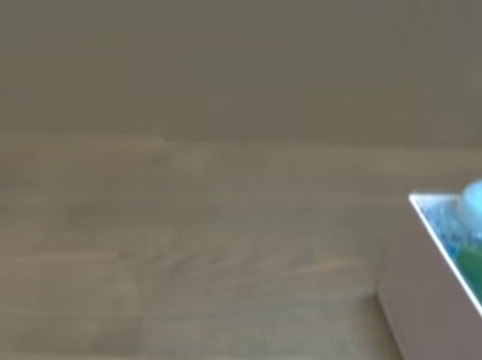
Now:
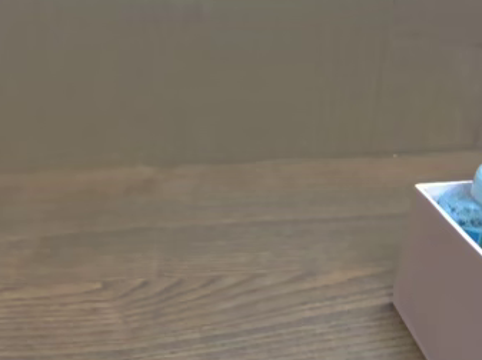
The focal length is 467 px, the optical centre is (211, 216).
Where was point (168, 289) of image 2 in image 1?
[177, 263]
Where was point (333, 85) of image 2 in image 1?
[348, 75]
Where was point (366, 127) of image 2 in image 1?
[375, 118]
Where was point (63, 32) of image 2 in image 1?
[92, 4]
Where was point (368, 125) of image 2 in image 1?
[377, 116]
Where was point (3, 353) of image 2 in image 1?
[31, 311]
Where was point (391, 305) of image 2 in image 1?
[375, 295]
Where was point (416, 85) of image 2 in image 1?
[428, 82]
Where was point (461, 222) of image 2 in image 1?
[442, 236]
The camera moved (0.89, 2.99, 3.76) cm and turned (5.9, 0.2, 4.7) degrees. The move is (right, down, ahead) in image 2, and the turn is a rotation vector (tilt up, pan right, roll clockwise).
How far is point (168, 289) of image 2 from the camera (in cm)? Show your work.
Same point in image 1: (177, 263)
Lens distortion: small
With the camera's turn undone = (177, 263) rotated by (-5.9, -0.2, -4.7) degrees = (181, 315)
Parallax in y = 315 - 289 = 26 px
Pixels from centre = 315 - 216 = 99 px
Depth = (focal length * move down - pixels from centre * move ahead) / parallax = (467 * 2.99 - 99 * 3.76) / 26 = (1396.33 - 372.24) / 26 = 1024.09 / 26 = 39.4 cm
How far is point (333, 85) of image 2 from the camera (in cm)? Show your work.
Same point in image 1: (348, 75)
Lens distortion: small
With the camera's turn undone = (348, 75) rotated by (-5.9, -0.2, -4.7) degrees = (333, 116)
Parallax in y = 116 - 85 = 31 px
Pixels from centre = 116 - 216 = -100 px
Depth = (focal length * move down - pixels from centre * move ahead) / parallax = (467 * 2.99 - (-100) * 3.76) / 31 = (1396.33 - (-376)) / 31 = 1772.33 / 31 = 57.2 cm
